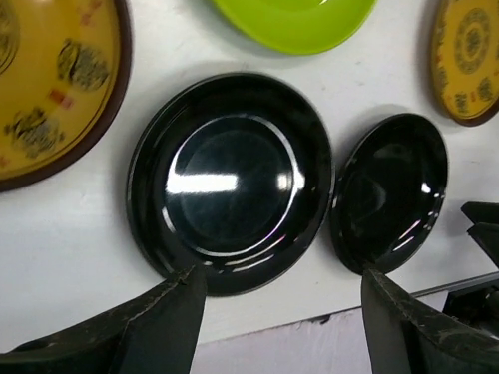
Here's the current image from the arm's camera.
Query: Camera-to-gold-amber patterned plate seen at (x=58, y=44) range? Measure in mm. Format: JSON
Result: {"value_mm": 185}
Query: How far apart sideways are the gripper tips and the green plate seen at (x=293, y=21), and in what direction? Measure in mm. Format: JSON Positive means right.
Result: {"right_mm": 3}
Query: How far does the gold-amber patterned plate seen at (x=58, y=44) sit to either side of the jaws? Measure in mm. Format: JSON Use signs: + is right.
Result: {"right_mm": -109}
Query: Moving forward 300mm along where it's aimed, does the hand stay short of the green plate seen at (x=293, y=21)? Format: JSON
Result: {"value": false}
